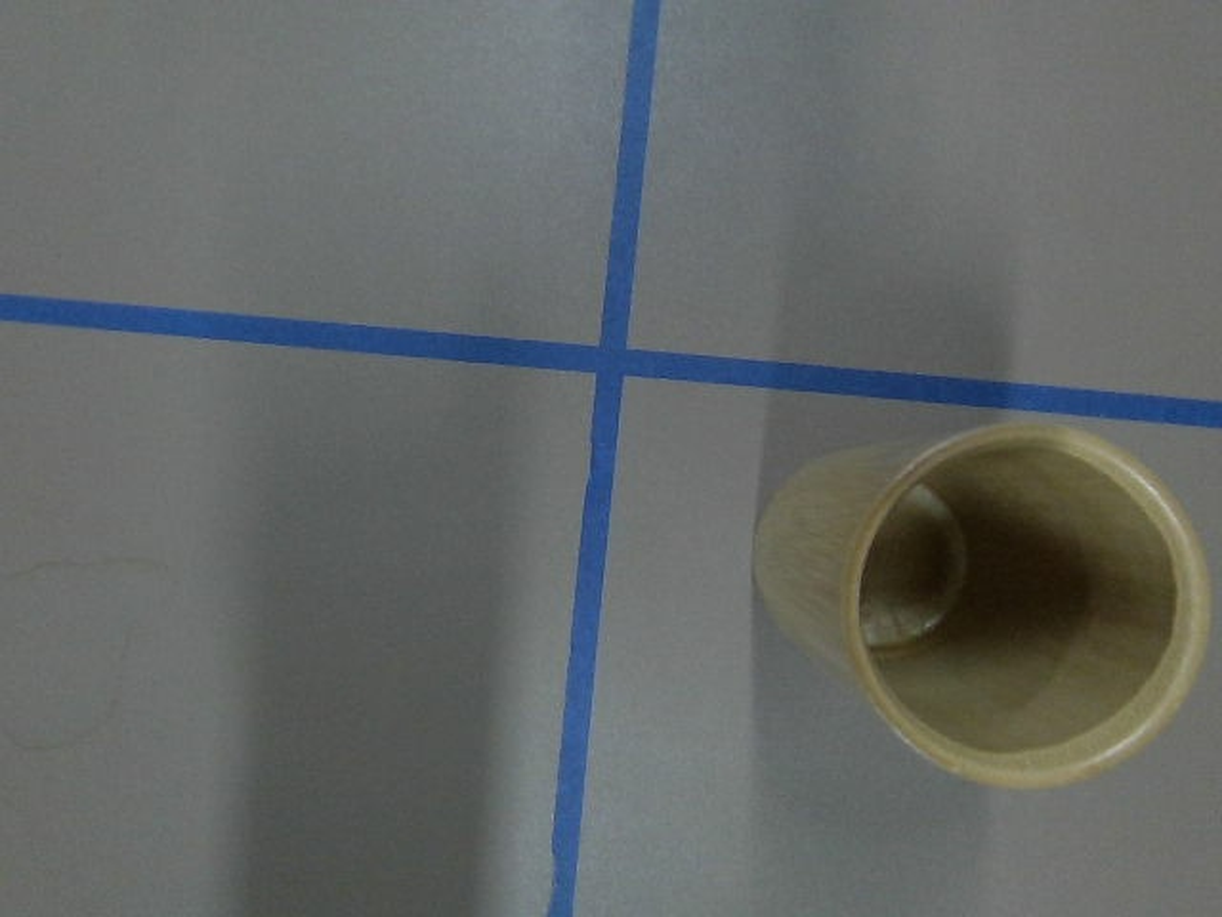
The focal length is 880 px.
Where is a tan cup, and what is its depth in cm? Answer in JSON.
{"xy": [1003, 577], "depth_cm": 29.0}
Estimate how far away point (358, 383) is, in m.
0.323
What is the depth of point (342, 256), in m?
0.324
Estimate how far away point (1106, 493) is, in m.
0.213
